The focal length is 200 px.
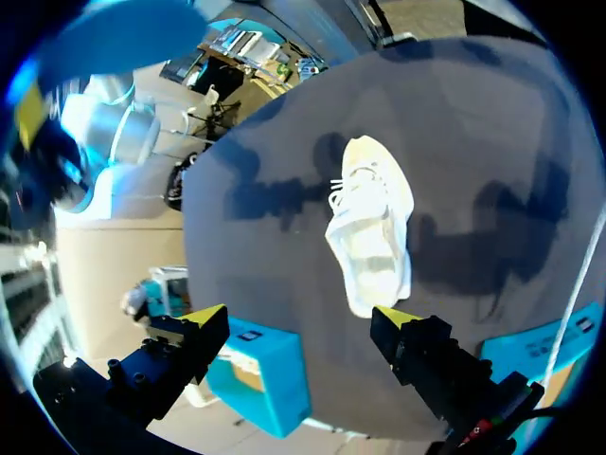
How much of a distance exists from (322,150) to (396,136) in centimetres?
16.0

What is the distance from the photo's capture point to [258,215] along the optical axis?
1.699ft

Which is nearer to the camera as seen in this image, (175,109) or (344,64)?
(344,64)

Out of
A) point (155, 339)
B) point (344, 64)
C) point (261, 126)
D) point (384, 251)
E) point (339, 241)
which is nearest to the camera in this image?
point (155, 339)

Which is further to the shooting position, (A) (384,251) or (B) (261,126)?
(B) (261,126)

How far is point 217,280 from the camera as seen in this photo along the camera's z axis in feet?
2.157

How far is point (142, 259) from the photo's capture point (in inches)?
64.54

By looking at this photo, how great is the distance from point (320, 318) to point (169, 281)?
171.9cm

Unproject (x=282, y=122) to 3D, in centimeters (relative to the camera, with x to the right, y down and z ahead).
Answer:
(-4.9, -28.8, 47.0)

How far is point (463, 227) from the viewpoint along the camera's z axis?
0.244m

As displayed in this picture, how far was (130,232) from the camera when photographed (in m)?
1.534

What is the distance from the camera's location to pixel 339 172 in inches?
14.98

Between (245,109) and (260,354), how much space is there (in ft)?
7.346

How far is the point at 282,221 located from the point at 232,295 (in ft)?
1.050

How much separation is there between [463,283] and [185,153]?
2.438 metres

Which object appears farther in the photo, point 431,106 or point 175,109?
point 175,109

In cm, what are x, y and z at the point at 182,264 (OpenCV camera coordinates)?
(-139.2, 38.0, 203.7)

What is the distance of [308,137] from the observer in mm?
423

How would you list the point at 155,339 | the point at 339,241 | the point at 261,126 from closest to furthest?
the point at 155,339 < the point at 339,241 < the point at 261,126

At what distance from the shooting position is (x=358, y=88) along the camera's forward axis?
34.4cm

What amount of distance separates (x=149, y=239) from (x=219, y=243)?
5.705ft

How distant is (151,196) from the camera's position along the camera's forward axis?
5.357 feet

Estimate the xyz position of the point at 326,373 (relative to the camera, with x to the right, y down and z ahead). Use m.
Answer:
(0.060, 0.338, 0.395)
